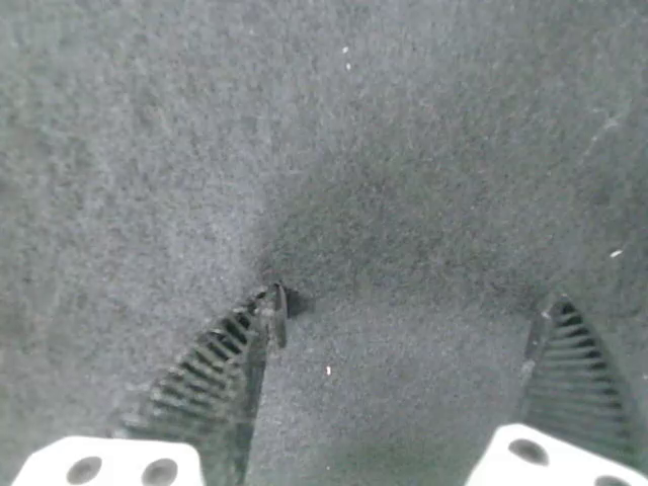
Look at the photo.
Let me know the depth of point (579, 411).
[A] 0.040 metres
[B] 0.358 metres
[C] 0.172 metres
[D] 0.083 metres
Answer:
D
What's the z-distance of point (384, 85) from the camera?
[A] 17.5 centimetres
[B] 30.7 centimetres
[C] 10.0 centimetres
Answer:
C
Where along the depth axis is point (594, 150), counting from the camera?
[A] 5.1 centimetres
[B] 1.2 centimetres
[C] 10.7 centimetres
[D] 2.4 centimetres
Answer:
C
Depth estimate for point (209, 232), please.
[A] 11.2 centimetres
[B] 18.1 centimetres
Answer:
A
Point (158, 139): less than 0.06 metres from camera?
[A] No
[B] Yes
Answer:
A
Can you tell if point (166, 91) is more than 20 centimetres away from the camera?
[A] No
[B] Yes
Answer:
A
